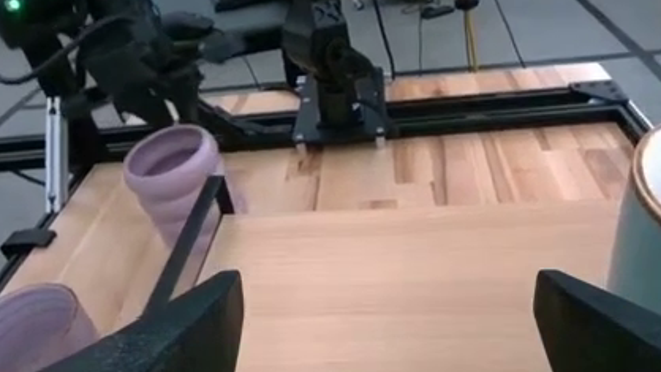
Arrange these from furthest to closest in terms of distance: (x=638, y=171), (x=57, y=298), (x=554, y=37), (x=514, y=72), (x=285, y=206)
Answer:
(x=554, y=37)
(x=514, y=72)
(x=285, y=206)
(x=57, y=298)
(x=638, y=171)

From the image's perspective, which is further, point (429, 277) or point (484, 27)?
point (484, 27)

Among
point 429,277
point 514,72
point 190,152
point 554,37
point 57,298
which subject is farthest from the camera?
point 554,37

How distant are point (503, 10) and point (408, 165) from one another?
3174 millimetres

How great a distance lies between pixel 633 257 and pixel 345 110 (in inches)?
21.77

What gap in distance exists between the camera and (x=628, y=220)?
6.60 inches

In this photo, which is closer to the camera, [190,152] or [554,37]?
[190,152]

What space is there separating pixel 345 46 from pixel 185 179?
0.971 feet

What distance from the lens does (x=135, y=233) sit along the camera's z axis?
2.023 feet

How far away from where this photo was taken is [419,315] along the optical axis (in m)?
0.276

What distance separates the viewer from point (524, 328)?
0.854ft

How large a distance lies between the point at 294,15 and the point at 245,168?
210 mm

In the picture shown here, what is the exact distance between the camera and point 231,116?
738 millimetres

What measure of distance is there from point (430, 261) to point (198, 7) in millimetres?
943

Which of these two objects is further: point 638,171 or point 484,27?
point 484,27

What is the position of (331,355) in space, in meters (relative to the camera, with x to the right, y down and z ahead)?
(0.001, 0.088, 0.264)

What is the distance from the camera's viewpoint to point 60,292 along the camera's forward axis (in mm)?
405

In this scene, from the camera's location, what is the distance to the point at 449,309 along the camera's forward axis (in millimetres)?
277

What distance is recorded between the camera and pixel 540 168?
61.4 cm

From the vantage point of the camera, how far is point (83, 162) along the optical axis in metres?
0.746

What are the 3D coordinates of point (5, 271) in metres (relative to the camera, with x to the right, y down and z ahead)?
(-0.371, 0.098, 0.590)

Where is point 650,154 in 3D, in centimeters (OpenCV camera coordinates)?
(10.7, -1.1, 16.7)

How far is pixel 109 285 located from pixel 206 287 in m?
0.506
